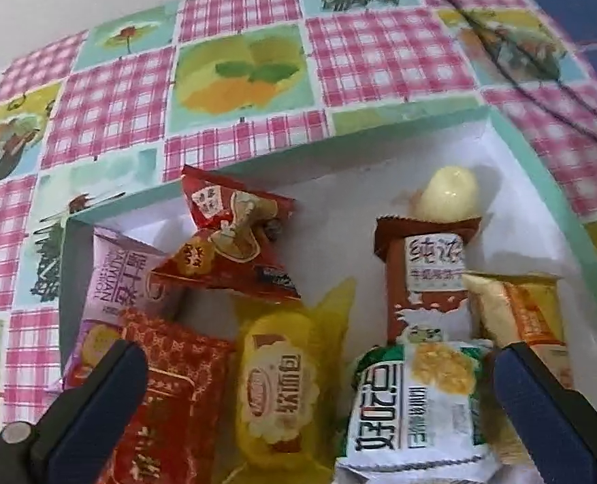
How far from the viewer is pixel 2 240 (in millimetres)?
280

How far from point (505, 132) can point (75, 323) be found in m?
0.292

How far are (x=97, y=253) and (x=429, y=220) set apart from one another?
0.613 ft

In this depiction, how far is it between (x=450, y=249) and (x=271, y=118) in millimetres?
165

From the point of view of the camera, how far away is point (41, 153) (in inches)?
12.43

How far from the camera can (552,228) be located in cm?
21.9

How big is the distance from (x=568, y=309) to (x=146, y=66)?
388 millimetres

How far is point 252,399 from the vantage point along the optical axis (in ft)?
0.526

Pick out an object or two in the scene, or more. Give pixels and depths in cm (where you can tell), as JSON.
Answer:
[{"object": "black cable", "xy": [583, 123]}, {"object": "teal-rimmed white box", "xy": [535, 177], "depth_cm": 22.6}]

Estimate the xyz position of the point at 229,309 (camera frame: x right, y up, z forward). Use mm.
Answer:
(-39, -38, 229)

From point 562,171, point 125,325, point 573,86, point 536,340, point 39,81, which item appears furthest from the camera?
point 39,81

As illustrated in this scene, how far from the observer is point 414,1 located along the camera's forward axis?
0.353 metres

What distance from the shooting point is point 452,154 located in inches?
10.31

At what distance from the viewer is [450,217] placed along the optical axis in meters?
0.214

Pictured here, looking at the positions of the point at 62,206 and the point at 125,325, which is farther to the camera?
the point at 62,206

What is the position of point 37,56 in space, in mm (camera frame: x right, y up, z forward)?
(-318, 217, 396)

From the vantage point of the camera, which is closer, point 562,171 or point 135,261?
point 135,261

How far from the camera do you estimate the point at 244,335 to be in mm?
187
